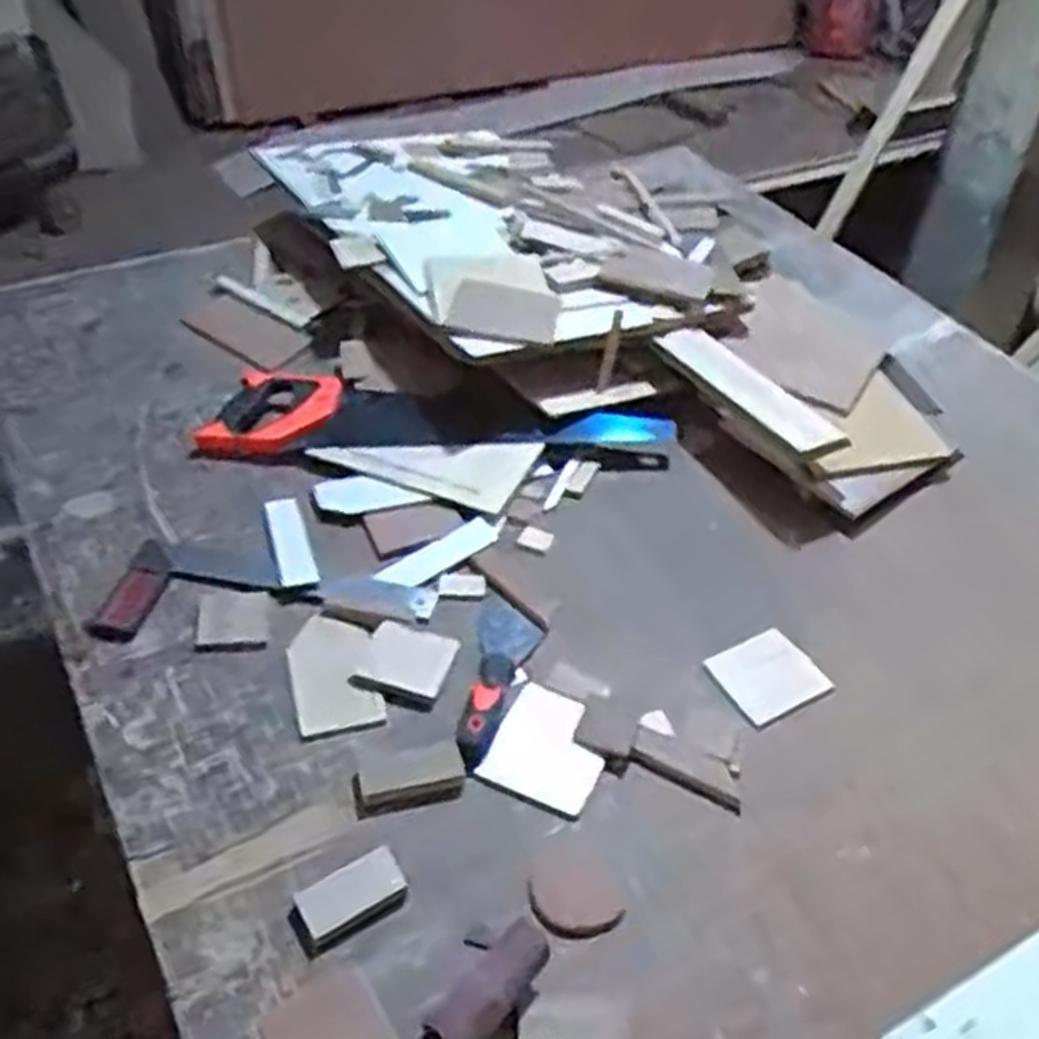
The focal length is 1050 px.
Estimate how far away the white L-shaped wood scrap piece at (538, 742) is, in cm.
90.9
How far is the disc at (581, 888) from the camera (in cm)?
82.0
